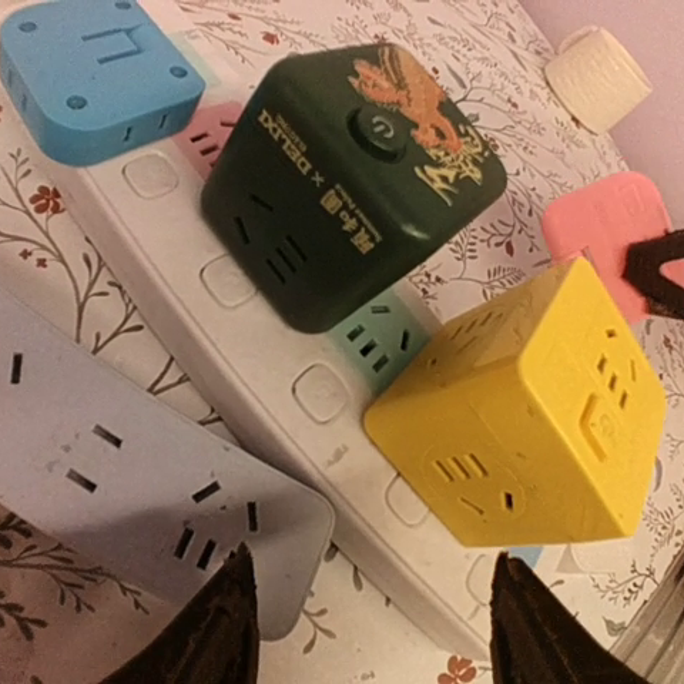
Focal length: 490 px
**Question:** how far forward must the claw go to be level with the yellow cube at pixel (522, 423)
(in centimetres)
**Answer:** 2.0 centimetres

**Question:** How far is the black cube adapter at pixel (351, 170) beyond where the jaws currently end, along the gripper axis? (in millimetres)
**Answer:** 38 millimetres

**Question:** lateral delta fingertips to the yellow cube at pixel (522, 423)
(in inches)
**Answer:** 1.2 inches right

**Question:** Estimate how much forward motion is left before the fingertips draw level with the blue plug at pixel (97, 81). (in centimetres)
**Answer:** 6.8 centimetres

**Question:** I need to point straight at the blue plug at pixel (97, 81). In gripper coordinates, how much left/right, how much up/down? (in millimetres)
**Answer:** 79 millimetres left, 105 millimetres up

